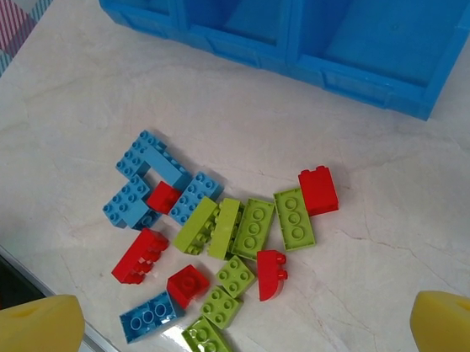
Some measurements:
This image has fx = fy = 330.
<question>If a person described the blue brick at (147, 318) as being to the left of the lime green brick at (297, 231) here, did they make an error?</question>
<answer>no</answer>
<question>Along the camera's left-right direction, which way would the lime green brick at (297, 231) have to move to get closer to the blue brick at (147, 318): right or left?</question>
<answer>left</answer>
